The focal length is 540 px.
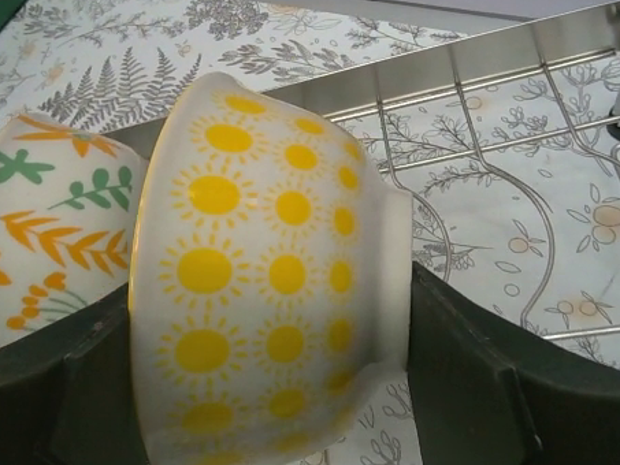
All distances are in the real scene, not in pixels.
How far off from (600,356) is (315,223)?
17.1cm

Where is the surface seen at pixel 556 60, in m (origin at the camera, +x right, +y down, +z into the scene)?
(0.110, -0.077, 0.238)

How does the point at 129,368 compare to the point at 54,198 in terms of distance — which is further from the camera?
the point at 54,198

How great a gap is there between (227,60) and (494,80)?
0.20m

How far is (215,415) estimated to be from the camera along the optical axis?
0.11 meters

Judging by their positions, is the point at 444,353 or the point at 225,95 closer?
the point at 444,353

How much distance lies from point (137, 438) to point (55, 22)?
47.2 cm

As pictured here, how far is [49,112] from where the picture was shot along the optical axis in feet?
1.35

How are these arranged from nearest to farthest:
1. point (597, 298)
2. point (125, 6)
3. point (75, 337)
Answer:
1. point (75, 337)
2. point (597, 298)
3. point (125, 6)

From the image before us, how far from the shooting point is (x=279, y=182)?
11.7 cm

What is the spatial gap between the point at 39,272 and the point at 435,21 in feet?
0.96

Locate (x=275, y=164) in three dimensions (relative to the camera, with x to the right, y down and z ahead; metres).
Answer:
(-0.008, -0.015, 0.119)

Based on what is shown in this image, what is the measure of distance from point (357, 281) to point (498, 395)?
0.151ft

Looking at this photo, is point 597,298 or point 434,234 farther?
point 434,234

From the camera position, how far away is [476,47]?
23.0 cm

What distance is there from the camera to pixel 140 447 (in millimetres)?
112

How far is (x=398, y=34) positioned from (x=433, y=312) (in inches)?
10.66

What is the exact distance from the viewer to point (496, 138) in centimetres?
28.6

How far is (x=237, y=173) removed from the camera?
115 mm

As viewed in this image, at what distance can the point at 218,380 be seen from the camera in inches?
4.35

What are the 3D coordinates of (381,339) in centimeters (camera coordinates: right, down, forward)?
(1.6, 2.5, 12.6)

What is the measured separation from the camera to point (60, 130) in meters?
0.19

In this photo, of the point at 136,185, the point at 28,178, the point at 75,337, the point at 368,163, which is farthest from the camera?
the point at 136,185
